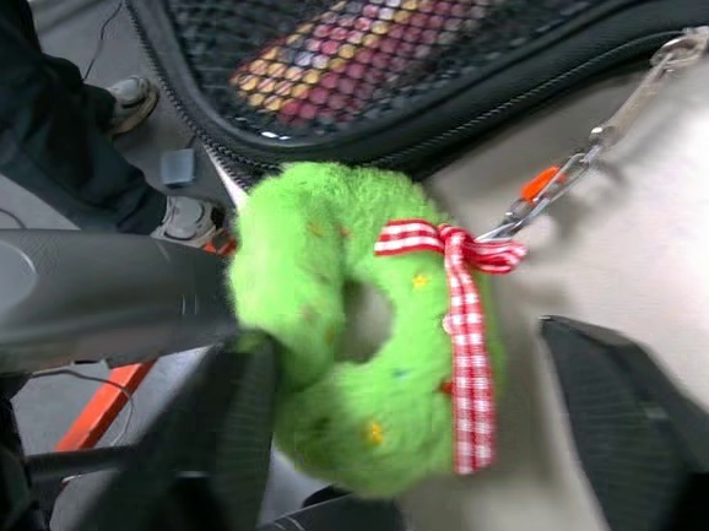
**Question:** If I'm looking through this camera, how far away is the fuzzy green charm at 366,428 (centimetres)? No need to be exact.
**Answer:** About 10 cm.

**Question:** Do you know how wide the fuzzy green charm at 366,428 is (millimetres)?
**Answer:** Somewhere near 36 mm.

